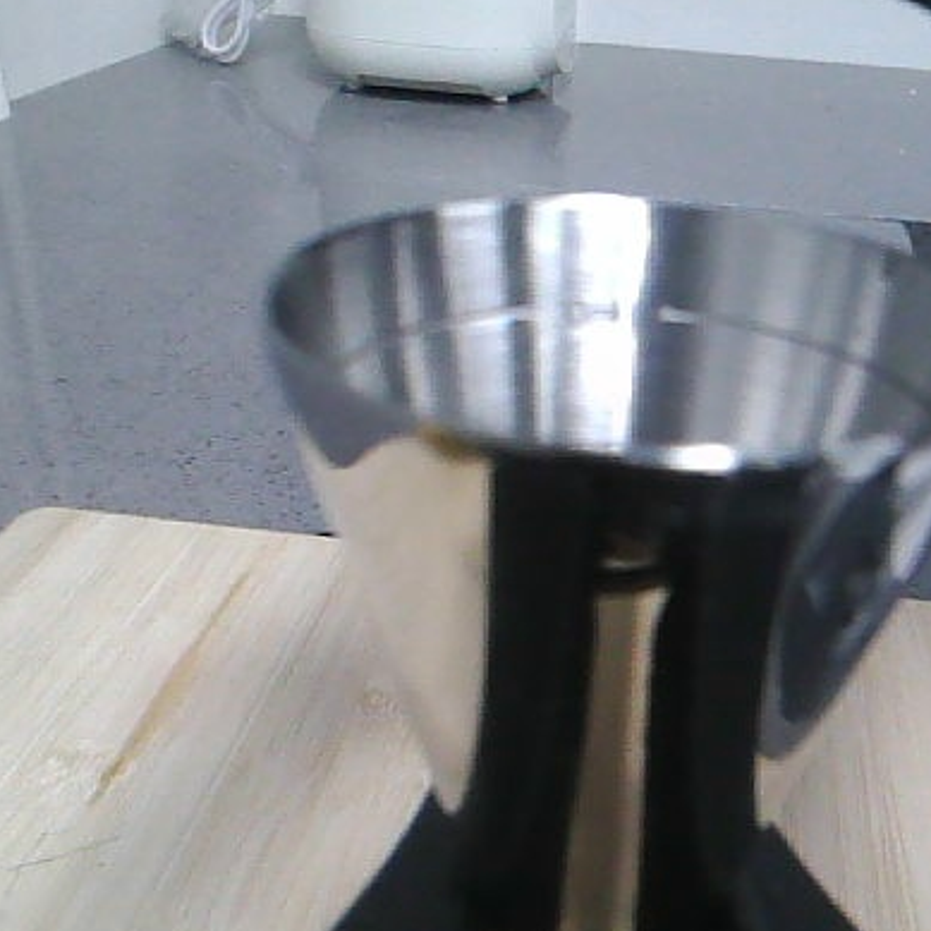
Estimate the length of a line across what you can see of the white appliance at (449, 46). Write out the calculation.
Real size ≈ 20.9 cm
Edges: (312, 46), (573, 46)
Apparent size = 573 - 312 = 261 px
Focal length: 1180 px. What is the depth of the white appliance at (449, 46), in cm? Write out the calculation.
Depth = focal length · real size / apparent size = 1180 · 20.9 / 261 = 94.5 cm
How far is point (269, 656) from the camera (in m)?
0.29
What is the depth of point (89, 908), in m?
0.23
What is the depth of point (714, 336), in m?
0.13
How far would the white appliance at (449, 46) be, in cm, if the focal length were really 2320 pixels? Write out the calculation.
Depth = focal length · real size / apparent size = 2320 · 20.9 / 261 = 185.8 cm
